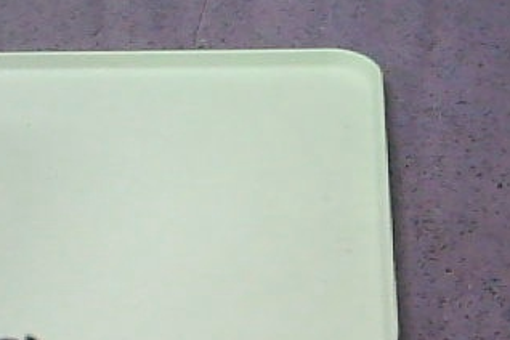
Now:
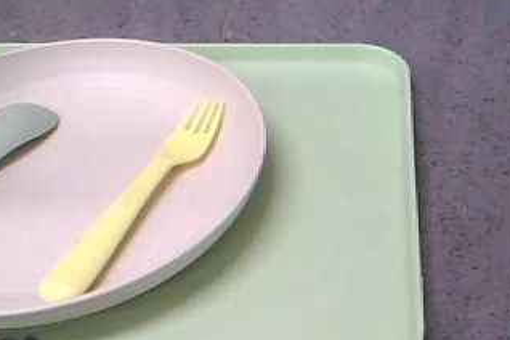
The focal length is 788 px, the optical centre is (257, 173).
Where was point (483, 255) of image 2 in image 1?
[456, 258]
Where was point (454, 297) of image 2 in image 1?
[428, 300]
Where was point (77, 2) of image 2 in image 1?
[51, 10]
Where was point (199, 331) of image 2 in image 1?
[174, 339]
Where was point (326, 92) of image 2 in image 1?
[300, 97]
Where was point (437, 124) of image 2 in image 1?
[410, 127]
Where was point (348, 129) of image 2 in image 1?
[322, 133]
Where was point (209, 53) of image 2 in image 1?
[183, 60]
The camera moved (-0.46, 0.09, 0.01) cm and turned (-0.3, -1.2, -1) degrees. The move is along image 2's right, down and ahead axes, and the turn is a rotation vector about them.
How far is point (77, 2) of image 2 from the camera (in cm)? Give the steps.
Match in image 1: (51, 10)
Lens distortion: small
Corrected for the turn = (51, 10) rotated by (0.3, 1.2, 1) degrees = (71, 3)
Shift in x = 71 - 77 = -6 px, too small to triangulate
Depth ≈ 61.9 cm
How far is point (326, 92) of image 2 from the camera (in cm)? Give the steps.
Match in image 1: (300, 97)
Lens distortion: small
Corrected for the turn = (300, 97) rotated by (0.3, 1.2, 1) degrees = (318, 94)
Shift in x = 318 - 326 = -8 px, too small to triangulate
Depth ≈ 48.7 cm
